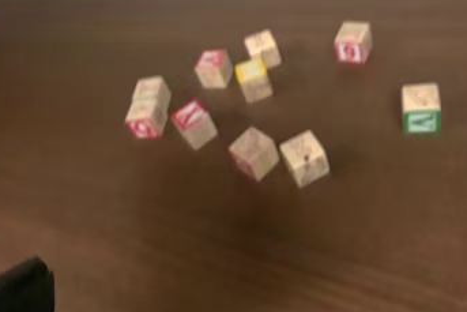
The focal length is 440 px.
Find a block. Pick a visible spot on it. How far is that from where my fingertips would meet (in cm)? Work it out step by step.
Where the fingertips would meet: pixel (262, 285), depth ~ 9.5 cm
Block: pixel (304, 157), depth ~ 37.0 cm
Forward = object depth - fingertip depth = 37.0 - 9.5 = 27.5 cm
Right of the fingertips ~ 3.5 cm
Down from the fingertips ~ -0.6 cm
Distance = sqrt(forward**2 + right**2 + down**2) = sqrt(27.5**2 + 3.5**2 + (-0.6)**2) = 27.7 cm
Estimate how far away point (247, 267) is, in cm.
35.1
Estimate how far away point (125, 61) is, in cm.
59.2
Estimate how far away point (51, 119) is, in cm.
55.0
